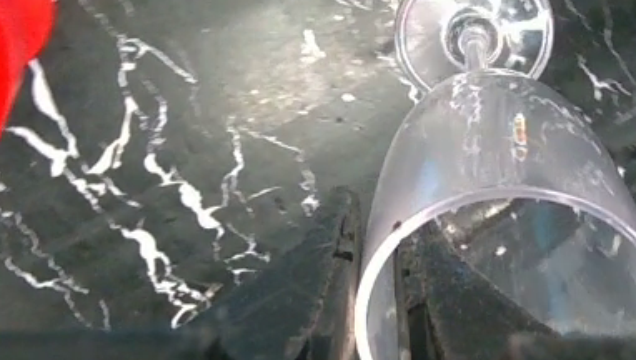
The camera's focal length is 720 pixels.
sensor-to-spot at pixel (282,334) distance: 7.9 cm
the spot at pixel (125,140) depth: 37.0 cm
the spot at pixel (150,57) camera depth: 35.9 cm
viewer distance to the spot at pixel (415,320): 8.3 cm
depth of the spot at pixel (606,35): 40.8 cm
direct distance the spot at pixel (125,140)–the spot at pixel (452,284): 30.0 cm
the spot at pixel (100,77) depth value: 35.8 cm
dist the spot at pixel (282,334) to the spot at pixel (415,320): 1.6 cm
